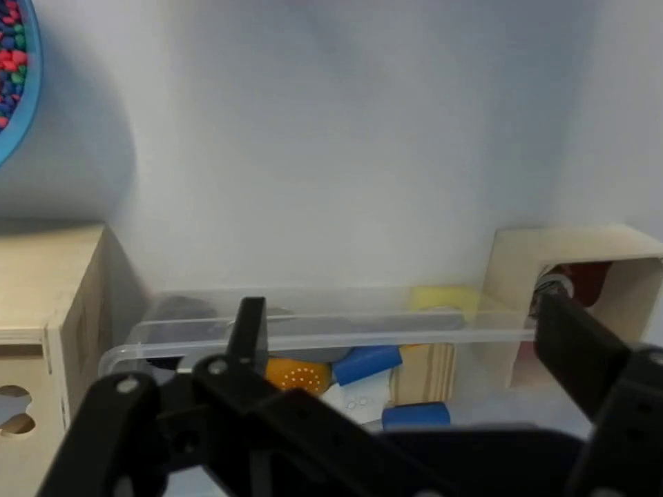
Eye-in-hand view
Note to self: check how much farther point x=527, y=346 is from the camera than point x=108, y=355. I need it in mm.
190mm
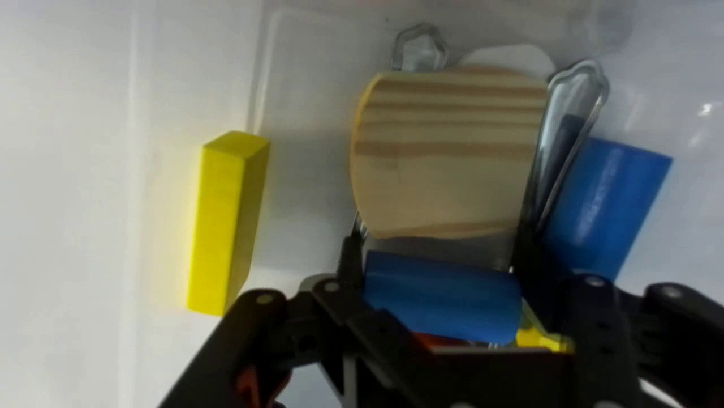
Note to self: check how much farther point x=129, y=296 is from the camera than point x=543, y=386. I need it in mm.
99mm
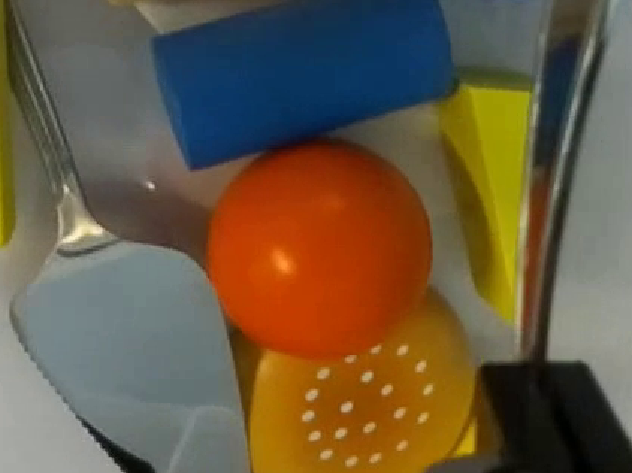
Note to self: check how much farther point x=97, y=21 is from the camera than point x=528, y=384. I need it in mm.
98mm
